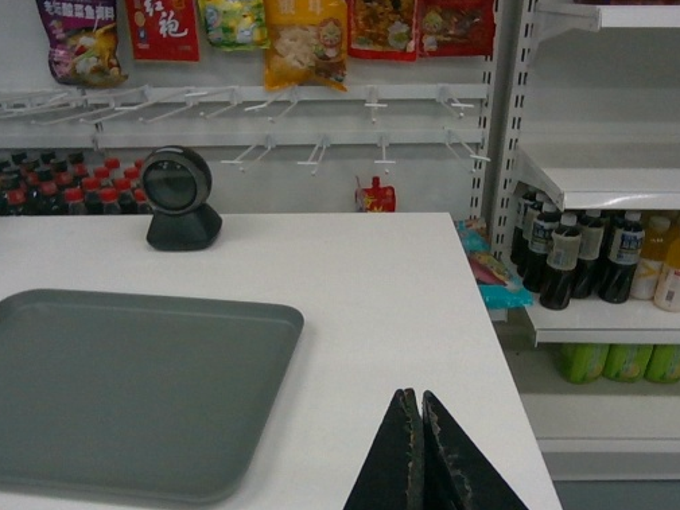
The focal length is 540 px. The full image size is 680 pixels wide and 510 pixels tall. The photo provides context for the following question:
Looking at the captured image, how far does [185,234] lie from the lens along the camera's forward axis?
73.5 centimetres

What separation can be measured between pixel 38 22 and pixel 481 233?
1054 millimetres

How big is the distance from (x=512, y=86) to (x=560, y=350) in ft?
2.129

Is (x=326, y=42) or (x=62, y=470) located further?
(x=326, y=42)

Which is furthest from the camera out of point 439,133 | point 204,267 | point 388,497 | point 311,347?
point 439,133

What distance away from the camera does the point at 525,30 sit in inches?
44.87

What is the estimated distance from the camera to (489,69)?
117.2 cm

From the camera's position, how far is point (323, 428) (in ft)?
1.440

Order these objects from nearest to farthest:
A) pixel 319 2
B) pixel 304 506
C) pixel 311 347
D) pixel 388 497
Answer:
pixel 388 497 < pixel 304 506 < pixel 311 347 < pixel 319 2

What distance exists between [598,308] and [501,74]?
553 mm

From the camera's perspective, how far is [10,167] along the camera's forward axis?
1203mm

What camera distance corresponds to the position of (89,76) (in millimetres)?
1147

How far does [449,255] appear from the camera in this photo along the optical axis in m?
0.720

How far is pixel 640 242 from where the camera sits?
1.082m

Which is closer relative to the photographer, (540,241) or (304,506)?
(304,506)

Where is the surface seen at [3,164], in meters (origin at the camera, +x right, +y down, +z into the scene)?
(-0.729, -0.195, 1.207)

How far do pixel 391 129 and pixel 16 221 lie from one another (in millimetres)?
758

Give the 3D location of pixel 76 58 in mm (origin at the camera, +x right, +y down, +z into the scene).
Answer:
(-533, -397, 1133)

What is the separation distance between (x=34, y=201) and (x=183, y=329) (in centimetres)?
73.9

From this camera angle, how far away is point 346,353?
53.2 cm

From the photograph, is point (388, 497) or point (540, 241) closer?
point (388, 497)

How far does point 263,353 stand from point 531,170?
32.03 inches

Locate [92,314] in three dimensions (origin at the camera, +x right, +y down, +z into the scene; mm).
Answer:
(-272, 66, 600)
